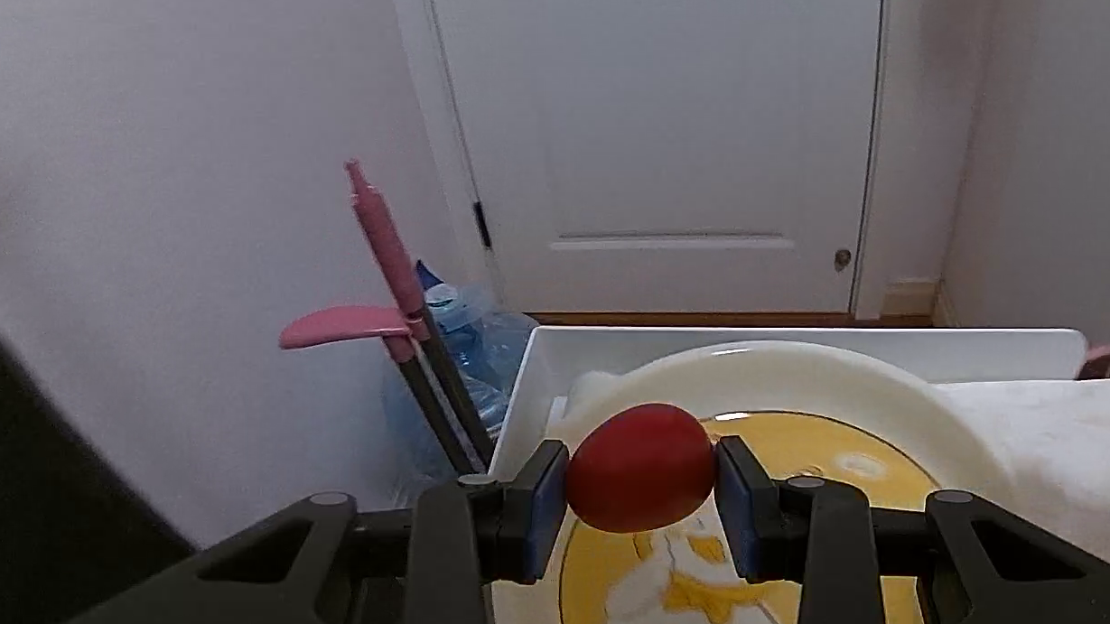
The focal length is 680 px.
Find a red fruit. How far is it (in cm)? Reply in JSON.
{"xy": [640, 468], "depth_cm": 13.3}
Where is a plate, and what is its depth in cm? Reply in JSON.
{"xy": [844, 373], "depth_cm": 28.4}
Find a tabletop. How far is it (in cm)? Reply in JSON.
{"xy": [1078, 445], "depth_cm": 27.0}
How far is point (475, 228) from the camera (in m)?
1.35
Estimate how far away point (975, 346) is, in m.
0.29
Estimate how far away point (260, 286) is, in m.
0.74
